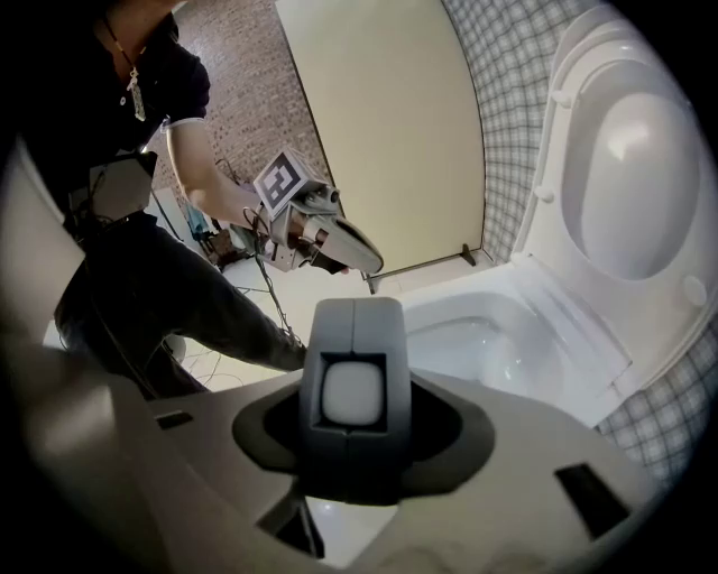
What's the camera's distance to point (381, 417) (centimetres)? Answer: ~6.0 cm
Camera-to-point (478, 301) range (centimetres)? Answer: ~32.5 cm
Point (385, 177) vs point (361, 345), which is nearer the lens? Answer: point (361, 345)
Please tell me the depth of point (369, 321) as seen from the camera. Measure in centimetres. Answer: ~8.4 cm
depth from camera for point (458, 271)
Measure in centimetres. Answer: ~99.6 cm
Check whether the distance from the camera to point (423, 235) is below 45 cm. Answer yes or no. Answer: no
